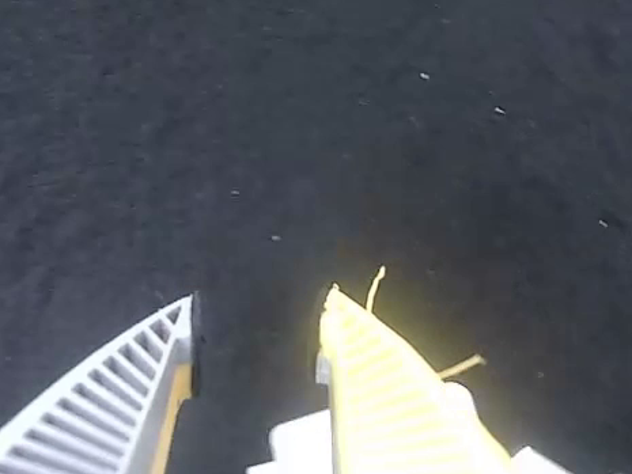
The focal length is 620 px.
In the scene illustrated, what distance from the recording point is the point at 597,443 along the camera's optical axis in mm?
179

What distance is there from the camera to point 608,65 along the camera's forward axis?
0.736 feet

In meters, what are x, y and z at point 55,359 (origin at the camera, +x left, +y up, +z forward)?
(0.066, -0.031, 0.152)

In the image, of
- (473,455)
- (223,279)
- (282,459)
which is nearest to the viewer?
(473,455)

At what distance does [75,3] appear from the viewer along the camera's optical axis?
0.19m

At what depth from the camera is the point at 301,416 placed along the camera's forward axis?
0.16 meters

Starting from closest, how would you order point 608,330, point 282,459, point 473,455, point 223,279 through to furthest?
point 473,455 < point 282,459 < point 223,279 < point 608,330

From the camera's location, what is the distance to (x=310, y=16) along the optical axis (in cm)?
20.5

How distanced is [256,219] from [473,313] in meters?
0.07

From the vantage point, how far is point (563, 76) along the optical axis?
219 millimetres

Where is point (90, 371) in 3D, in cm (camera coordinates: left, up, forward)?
(3.6, -2.2, 9.7)

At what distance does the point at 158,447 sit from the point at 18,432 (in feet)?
0.07

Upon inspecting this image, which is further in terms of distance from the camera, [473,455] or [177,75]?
[177,75]

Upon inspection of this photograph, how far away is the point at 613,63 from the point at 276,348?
15.6 centimetres

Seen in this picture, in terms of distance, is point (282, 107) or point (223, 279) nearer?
point (223, 279)

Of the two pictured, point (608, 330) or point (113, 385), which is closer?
point (113, 385)

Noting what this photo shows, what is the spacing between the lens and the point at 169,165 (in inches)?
6.96

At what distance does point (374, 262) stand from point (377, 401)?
87mm

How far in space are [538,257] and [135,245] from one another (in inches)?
4.70

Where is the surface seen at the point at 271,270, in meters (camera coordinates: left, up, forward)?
(0.013, -0.010, 0.174)

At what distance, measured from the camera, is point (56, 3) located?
0.609 ft

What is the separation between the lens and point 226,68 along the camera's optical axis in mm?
192
